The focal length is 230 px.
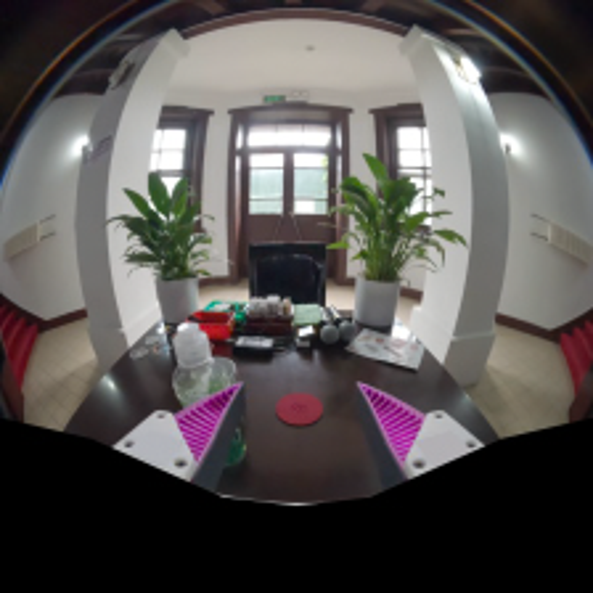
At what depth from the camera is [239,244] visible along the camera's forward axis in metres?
3.65

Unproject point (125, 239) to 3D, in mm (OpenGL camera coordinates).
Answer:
(-1099, 355, -1135)

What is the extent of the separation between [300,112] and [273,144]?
70.1 centimetres

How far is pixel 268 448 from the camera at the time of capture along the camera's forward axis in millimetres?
316

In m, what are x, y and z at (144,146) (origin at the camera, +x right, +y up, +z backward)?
(-1.091, 1.052, -1.082)

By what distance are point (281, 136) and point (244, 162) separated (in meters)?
0.74

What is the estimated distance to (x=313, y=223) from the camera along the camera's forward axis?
357.1 cm

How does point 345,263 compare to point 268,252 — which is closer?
point 268,252

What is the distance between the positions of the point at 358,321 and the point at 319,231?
120.12 inches

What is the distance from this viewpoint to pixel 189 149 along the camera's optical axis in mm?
2862

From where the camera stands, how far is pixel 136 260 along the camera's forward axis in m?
0.58

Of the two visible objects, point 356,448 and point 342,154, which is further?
point 342,154

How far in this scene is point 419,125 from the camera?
7.296 ft

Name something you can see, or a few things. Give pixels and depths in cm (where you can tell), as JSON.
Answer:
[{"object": "clear plastic bottle", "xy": [191, 366]}, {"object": "dark table", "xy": [292, 456], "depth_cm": 30.3}, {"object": "red round coaster", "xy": [300, 411], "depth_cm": 39.9}, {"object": "door", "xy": [289, 181], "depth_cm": 333.5}]

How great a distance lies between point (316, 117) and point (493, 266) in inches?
131.68

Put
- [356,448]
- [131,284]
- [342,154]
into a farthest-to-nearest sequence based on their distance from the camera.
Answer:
[342,154] → [131,284] → [356,448]

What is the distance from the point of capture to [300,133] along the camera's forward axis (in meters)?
3.04

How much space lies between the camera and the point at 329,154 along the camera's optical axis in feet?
10.34
